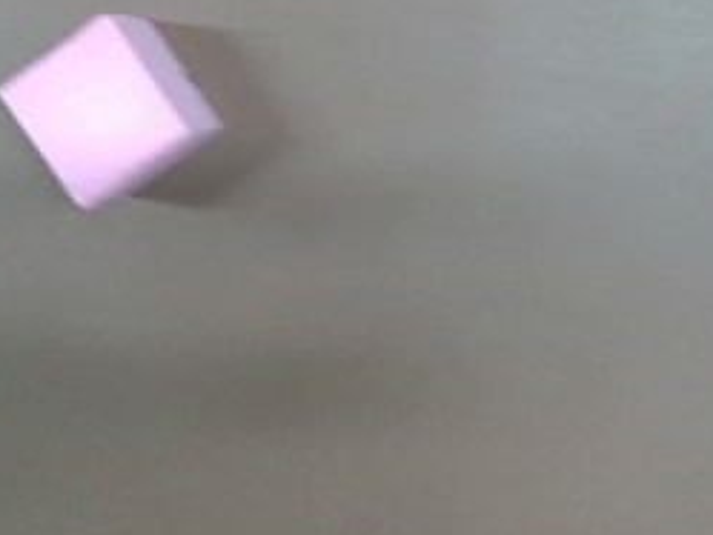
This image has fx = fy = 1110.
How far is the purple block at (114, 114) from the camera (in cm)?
47.2
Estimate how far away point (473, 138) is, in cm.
52.9
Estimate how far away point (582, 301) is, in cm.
53.8
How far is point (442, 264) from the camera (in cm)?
53.9
